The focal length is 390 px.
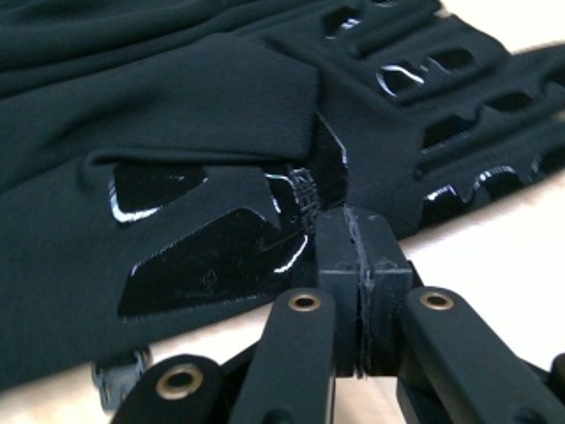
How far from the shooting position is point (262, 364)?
0.179 feet

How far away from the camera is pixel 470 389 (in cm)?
4.7

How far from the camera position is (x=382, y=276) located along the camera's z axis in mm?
73

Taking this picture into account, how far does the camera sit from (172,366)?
6.0cm

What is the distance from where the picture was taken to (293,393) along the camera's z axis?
1.94 inches

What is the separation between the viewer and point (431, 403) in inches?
2.48

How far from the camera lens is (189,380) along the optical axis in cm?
5.7

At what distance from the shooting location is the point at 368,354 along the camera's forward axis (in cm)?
7.6

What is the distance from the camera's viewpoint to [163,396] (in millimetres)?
54
